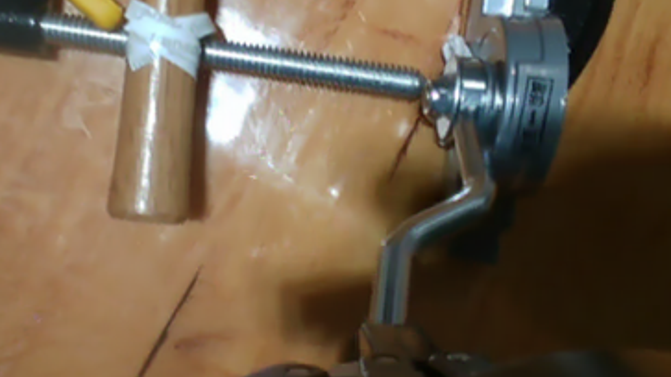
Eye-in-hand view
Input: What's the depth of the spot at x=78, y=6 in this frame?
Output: 35.6 centimeters.
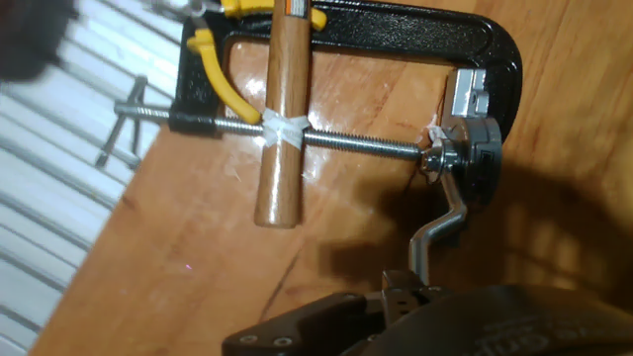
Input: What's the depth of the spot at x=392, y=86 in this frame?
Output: 40.8 centimeters.
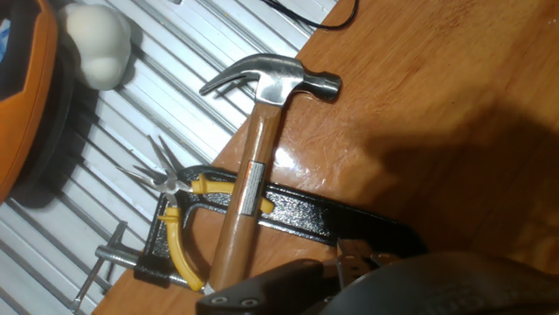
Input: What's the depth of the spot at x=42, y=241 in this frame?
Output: 45.6 centimeters.
